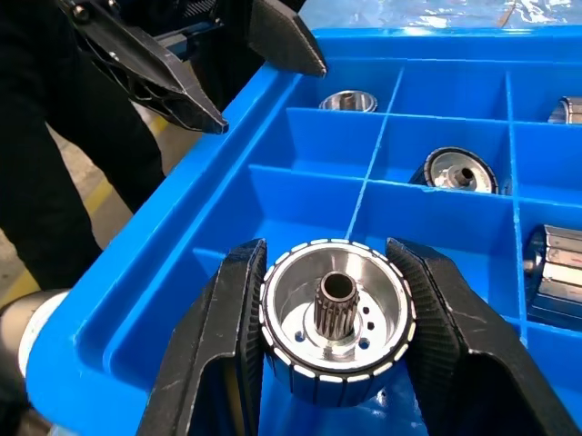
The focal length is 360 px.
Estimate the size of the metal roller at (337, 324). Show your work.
Actual span ~ 3.8 cm
Edges: (337, 240), (337, 406)
Apparent span = 406 - 240 = 166 px
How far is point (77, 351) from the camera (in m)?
0.095
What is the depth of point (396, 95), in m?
0.189
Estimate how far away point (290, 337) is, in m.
0.080
